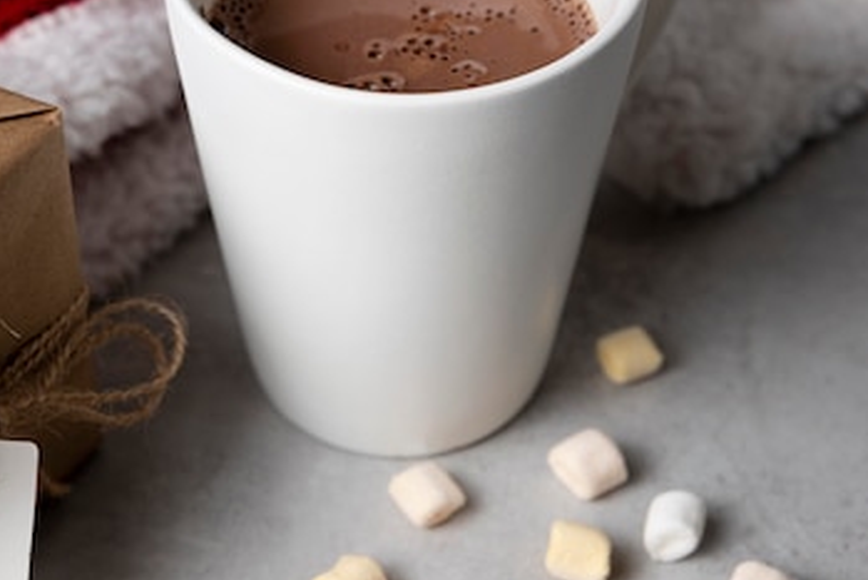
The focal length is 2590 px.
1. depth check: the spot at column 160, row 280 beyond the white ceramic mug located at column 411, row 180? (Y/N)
Y
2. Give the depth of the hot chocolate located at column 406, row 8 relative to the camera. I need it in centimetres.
49.5 centimetres
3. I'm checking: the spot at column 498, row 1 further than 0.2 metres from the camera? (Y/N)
Y
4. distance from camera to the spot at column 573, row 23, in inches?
19.3 inches
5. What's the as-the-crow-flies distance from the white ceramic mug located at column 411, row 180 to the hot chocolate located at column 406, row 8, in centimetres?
5.1 centimetres
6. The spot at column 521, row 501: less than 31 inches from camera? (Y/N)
Y
